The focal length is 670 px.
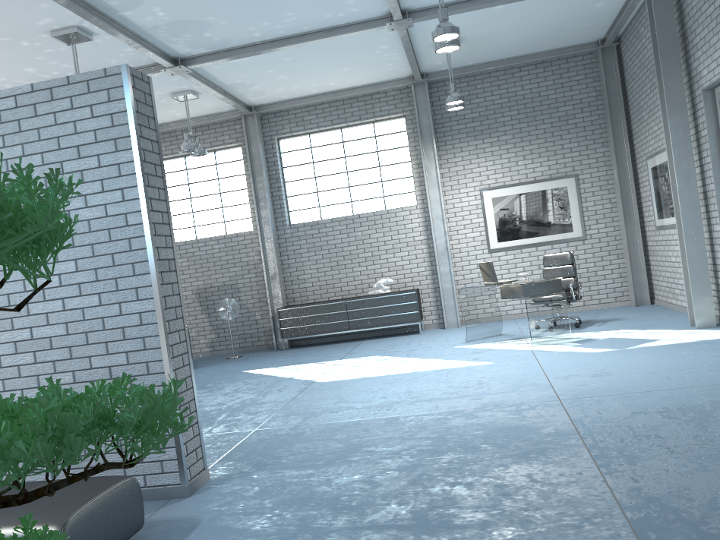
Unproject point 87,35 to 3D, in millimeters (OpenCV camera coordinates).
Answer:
(-2850, -2456, 7029)

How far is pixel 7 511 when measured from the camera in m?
2.86

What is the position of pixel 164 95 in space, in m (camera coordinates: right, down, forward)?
(-2.82, -2.52, 9.69)

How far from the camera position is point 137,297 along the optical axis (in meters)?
3.85

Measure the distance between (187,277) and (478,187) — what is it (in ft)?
16.8

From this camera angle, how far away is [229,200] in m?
11.6

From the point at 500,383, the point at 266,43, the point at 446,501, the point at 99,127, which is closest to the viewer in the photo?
the point at 446,501

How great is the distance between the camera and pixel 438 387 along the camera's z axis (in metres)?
6.02

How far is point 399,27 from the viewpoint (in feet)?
25.9

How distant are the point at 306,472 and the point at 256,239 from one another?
25.1 ft

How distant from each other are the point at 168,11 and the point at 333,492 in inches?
209

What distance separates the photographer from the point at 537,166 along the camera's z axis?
34.5 ft

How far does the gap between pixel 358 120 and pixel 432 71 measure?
1407mm

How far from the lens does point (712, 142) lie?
7.01 metres

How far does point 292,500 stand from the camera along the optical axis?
3.55 meters

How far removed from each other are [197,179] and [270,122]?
1673 mm

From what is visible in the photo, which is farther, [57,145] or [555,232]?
[555,232]

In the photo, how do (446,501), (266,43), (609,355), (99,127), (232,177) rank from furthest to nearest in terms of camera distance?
(232,177) > (266,43) > (609,355) > (99,127) > (446,501)

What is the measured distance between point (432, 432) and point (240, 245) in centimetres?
745

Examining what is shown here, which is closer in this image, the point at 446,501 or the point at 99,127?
the point at 446,501

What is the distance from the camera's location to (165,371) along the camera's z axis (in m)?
3.83

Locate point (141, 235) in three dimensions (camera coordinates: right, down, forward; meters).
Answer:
(-1.25, -0.20, 3.84)

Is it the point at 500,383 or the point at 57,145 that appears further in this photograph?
the point at 500,383
